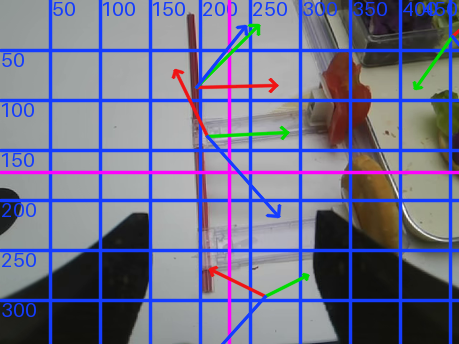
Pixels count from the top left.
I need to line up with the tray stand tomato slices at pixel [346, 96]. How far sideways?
right by 12.2 cm
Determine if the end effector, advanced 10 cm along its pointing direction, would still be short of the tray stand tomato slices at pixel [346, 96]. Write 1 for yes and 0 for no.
1
